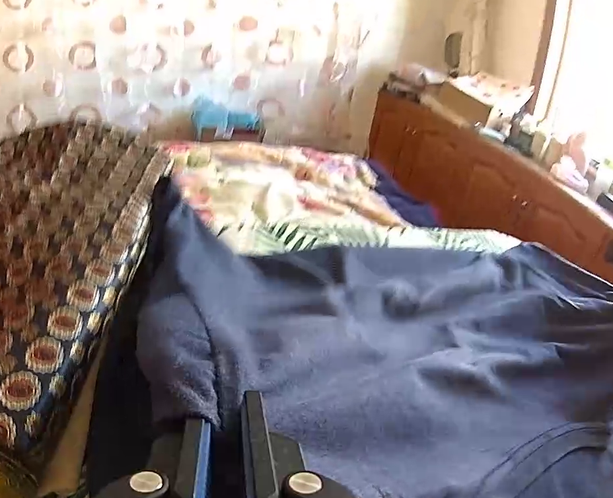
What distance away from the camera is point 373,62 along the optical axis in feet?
6.74

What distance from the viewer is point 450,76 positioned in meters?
1.99

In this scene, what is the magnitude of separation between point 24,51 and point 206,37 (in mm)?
828

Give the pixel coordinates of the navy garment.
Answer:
[402, 337]

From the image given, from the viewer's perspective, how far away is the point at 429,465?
0.614 feet

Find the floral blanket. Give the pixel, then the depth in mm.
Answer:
(303,192), 1146 mm

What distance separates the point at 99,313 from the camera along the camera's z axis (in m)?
0.16

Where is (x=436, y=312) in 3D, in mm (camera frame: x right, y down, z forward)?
(111, 49, 329)

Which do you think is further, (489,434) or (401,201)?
(401,201)

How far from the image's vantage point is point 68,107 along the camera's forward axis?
155.3 cm

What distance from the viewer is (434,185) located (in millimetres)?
1888

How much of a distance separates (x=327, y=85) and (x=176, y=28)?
2.636 feet

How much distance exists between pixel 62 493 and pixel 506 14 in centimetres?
240.2

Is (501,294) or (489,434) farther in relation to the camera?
(501,294)

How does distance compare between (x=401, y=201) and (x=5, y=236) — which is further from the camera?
(x=401, y=201)

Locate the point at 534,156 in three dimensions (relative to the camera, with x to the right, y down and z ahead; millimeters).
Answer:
(1048, -443, 1624)

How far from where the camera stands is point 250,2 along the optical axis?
1.66m

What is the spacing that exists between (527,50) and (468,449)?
212.5cm

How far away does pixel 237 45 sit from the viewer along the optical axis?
5.782ft
